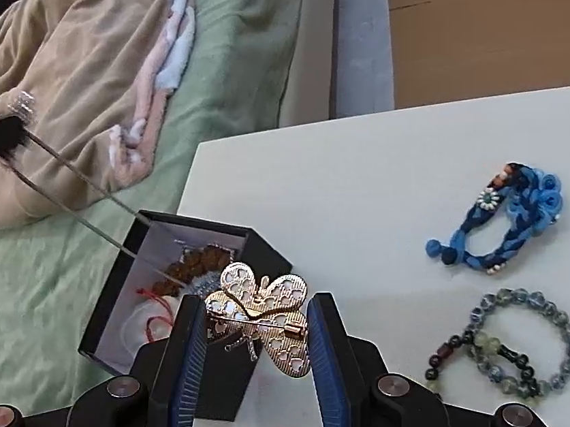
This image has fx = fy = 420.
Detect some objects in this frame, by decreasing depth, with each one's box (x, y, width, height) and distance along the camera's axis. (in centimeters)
- black jewelry box: [79, 210, 212, 211], 28.2 cm
- blue braided bracelet: [426, 163, 137, 111], 19.9 cm
- dark bead bracelet: [425, 332, 111, 66], 16.7 cm

